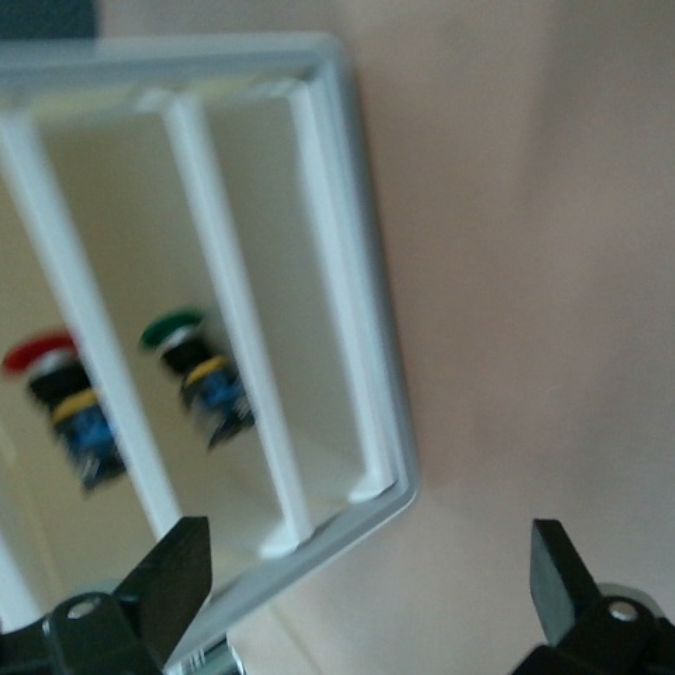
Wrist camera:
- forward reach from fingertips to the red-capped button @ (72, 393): 11.4cm
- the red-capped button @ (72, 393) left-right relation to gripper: left
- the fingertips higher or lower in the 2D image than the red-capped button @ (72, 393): lower
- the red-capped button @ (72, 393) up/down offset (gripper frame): up: 2.7cm
